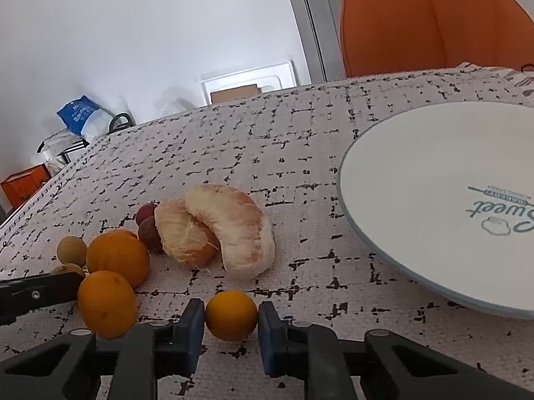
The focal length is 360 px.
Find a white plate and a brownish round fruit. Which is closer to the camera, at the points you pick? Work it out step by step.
White plate: pixel (486, 201), depth ≈ 18.7 cm
Brownish round fruit: pixel (146, 233), depth ≈ 24.8 cm
Comparison: 18.7 < 24.8
Closer to the camera: white plate
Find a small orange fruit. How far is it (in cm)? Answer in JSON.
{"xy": [107, 298], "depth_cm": 19.1}
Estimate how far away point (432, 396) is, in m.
0.055
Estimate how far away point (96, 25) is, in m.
1.635
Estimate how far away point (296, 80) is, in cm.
162.4
